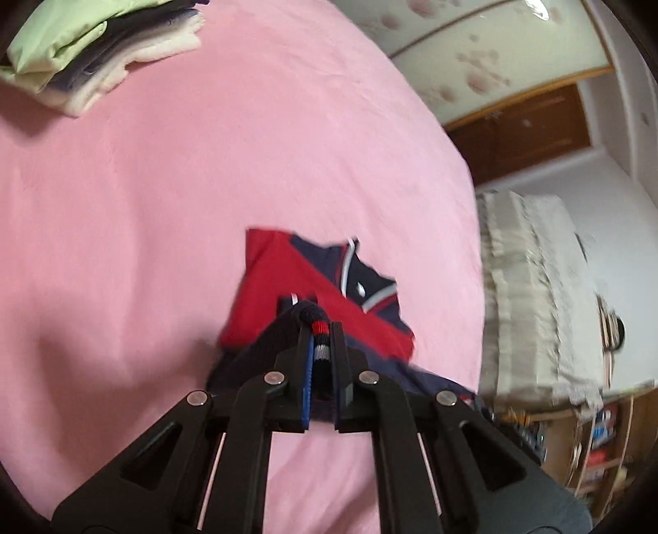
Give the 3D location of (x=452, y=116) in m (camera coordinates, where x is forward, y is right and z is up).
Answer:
(1.903, 1.233, 1.455)

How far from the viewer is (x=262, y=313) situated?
0.810ft

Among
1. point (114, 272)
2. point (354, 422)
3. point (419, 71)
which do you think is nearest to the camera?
point (354, 422)

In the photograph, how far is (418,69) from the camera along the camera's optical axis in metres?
1.643

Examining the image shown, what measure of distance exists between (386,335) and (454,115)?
247.4cm

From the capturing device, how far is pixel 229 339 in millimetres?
225

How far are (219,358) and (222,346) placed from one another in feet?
0.043

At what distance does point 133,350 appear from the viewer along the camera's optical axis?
16.6cm

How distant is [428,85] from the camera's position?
1738 mm

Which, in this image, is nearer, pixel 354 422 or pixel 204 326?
pixel 354 422

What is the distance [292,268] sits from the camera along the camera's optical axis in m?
0.283

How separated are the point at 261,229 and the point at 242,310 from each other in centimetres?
9.4

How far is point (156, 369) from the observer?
0.576ft

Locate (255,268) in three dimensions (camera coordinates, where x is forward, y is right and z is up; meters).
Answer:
(0.259, -0.073, -0.001)

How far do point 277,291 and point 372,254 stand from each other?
0.641 ft

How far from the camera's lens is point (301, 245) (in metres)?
0.300

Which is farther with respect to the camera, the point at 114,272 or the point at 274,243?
the point at 274,243

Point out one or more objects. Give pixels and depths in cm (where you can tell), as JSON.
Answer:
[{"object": "pink bed cover", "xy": [165, 206]}, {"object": "jacket", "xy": [288, 284], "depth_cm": 27.5}]
